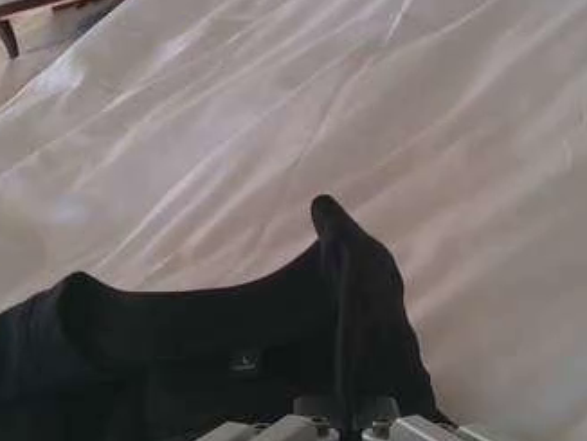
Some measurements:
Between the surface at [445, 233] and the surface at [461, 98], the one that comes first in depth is the surface at [445, 233].
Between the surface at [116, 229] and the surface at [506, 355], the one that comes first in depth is the surface at [506, 355].
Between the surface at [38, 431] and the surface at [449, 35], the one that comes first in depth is the surface at [38, 431].
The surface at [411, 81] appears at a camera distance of 53 cm.
